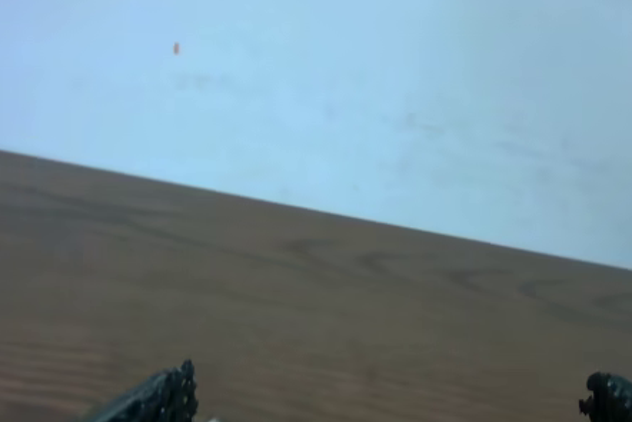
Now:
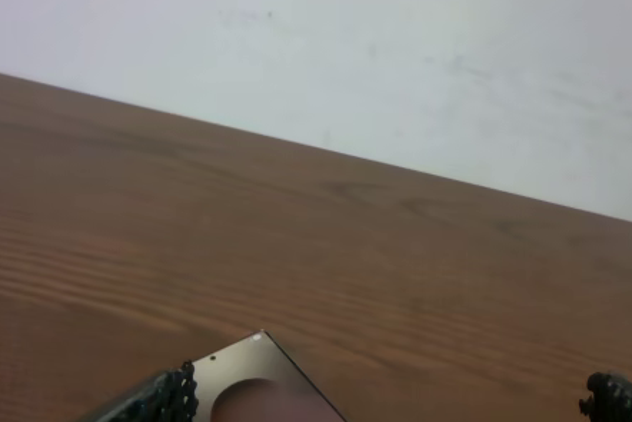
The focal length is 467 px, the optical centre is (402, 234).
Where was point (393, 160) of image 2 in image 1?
[352, 212]
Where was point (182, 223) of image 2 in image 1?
[135, 299]
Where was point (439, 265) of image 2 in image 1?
[396, 325]
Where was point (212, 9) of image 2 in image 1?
[166, 73]
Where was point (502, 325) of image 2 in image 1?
[458, 387]
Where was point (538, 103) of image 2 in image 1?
[490, 155]
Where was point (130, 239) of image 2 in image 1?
[80, 321]
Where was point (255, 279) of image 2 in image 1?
[210, 357]
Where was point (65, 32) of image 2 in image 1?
[13, 96]
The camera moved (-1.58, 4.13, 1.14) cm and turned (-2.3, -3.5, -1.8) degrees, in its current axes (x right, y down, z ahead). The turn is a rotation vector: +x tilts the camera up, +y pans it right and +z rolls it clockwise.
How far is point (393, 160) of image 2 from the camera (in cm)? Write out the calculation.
Same point in image 1: (352, 212)
Lens distortion: small
Corrected for the turn = (352, 212) rotated by (2.3, 3.5, 1.8) degrees = (382, 192)
Disparity in y = 192 - 160 = 32 px
Pixels from centre = 192 - 234 = -42 px
Depth = (focal length * move down - pixels from centre * move ahead) / disparity = (467 * 4.13 - (-42) * 1.14) / 32 = (1928.71 - (-47.88)) / 32 = 1976.59 / 32 = 61.8 cm
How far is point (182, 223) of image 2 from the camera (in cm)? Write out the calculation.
Same point in image 1: (135, 299)
Lens distortion: small
Corrected for the turn = (135, 299) rotated by (2.3, 3.5, 1.8) degrees = (171, 271)
Disparity in y = 271 - 223 = 48 px
Pixels from centre = 271 - 234 = 37 px
Depth = (focal length * move down - pixels from centre * move ahead) / disparity = (467 * 4.13 - 37 * 1.14) / 48 = (1928.71 - 42.18) / 48 = 1886.53 / 48 = 39.3 cm
